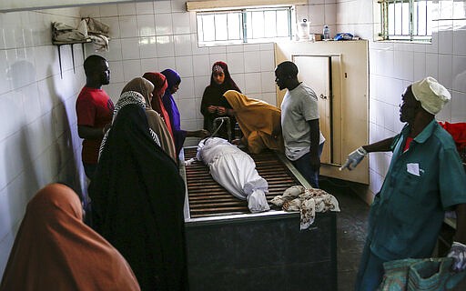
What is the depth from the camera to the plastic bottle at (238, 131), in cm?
600.4
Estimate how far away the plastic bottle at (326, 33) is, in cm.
612.1
